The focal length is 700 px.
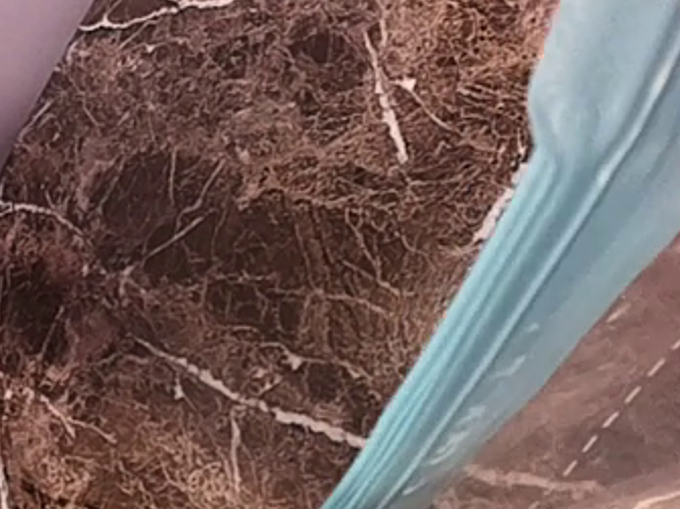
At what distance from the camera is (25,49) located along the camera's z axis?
54.6 centimetres

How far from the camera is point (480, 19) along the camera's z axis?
12.28 inches

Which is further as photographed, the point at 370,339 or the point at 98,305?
the point at 98,305

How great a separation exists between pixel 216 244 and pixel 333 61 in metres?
0.114

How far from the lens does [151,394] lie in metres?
0.348

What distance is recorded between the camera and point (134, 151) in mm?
425

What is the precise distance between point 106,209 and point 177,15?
0.477 feet

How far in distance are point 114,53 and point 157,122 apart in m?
0.105

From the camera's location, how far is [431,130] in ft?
1.008

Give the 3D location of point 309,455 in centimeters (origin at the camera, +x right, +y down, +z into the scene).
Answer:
(-1.2, 8.5, 28.6)

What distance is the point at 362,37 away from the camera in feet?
1.143

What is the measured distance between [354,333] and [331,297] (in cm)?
2.2

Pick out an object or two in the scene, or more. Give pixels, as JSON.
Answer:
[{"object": "zipper strip", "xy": [549, 274]}]

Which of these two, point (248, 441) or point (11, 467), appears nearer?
point (248, 441)

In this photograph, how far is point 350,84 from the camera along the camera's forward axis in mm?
343

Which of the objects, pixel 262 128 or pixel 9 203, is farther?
pixel 9 203

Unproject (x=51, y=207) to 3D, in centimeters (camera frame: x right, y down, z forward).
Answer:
(-20.3, -3.3, 46.2)

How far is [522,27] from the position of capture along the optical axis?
0.975 ft
